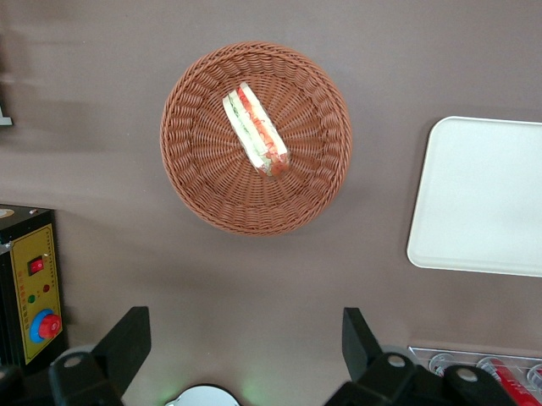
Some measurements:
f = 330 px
Input: how far is the round reddish-brown wicker basket located at (213, 177) off the gripper line vertically in the hand cam
(in cm) A rough figure will do. Number only. Count up as positive.
Output: 4
Input: Along the viewing direction, how far away is the round reddish-brown wicker basket located at (213, 177) (cm)? A rough figure will do. Number only.
Output: 56
Input: Sideways distance, fingertips to the round reddish-brown wicker basket located at (213, 177) (cm)? A rough figure will do. Number only. Positive means right.
Output: -9
